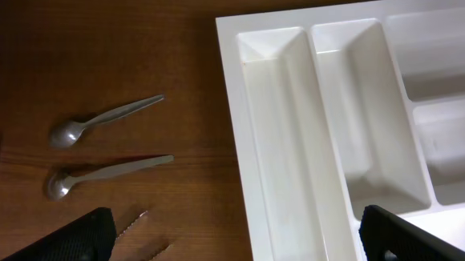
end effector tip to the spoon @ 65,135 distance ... 25.8 cm
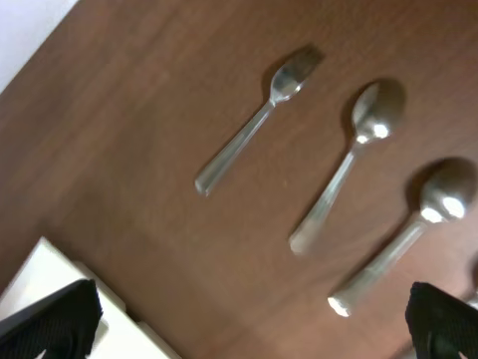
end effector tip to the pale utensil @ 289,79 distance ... 26.8 cm
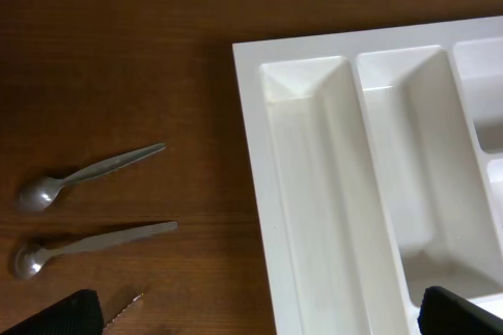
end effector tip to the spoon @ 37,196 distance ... 25.7 cm
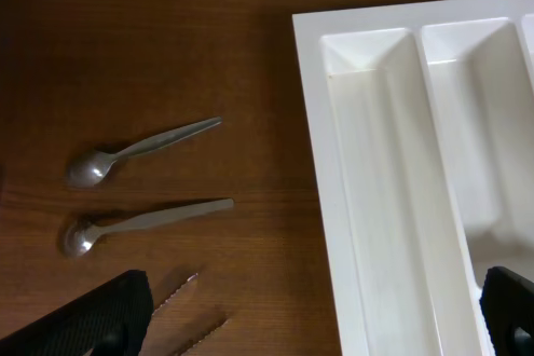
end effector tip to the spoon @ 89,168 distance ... 25.6 cm
